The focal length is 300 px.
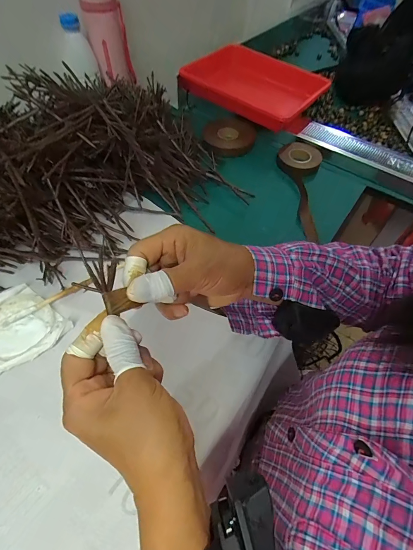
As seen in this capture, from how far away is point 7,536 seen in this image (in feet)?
0.877

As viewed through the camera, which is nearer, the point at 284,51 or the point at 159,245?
the point at 159,245

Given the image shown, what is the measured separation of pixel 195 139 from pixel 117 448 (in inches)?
20.31

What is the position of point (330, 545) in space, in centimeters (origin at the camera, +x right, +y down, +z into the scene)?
(7.6, 16.6, 18.3)

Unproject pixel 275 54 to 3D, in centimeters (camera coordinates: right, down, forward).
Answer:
(20.5, -65.6, 88.5)

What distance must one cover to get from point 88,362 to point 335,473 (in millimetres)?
193

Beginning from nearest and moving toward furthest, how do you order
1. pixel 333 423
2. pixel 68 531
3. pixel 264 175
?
pixel 333 423 < pixel 68 531 < pixel 264 175

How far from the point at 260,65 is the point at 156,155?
1.332 ft

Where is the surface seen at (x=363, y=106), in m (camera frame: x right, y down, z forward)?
(0.365, -0.390, 0.690)

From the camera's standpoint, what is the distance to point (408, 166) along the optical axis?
0.545m

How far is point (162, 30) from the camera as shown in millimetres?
1140

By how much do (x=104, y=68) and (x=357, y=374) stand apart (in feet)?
2.214

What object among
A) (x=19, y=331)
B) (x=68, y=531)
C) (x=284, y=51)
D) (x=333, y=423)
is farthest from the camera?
(x=284, y=51)

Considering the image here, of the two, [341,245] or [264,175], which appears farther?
[264,175]

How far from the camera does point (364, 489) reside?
0.193m

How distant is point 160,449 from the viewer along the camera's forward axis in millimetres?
181

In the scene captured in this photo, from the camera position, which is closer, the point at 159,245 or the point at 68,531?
the point at 159,245

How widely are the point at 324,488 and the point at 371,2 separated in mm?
1196

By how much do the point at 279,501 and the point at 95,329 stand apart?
0.213 meters

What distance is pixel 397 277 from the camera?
12.38 inches

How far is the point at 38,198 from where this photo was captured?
15.99 inches

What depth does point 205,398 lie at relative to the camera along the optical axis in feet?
1.103

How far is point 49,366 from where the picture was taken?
1.148 feet
